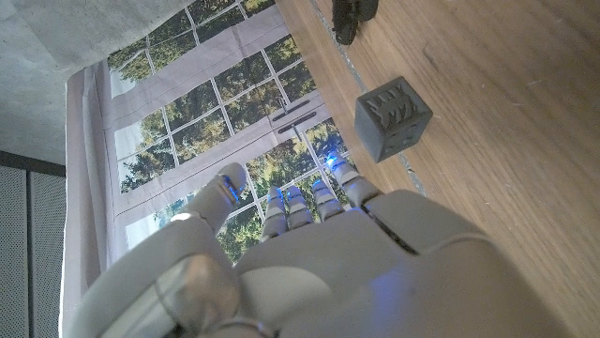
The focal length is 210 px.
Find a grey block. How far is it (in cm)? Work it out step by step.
Pixel: (392, 116)
Edges: (377, 88), (407, 147)
Apparent span = √((407 - 377)² + (147 - 88)²) = 66 px
Real span ≈ 7.0 cm
Distance = focal length × real span / apparent span = 210 × 7.0 / 66 = 22.3 cm
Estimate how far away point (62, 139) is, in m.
1.148
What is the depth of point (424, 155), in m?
0.242
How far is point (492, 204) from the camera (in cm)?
17.6
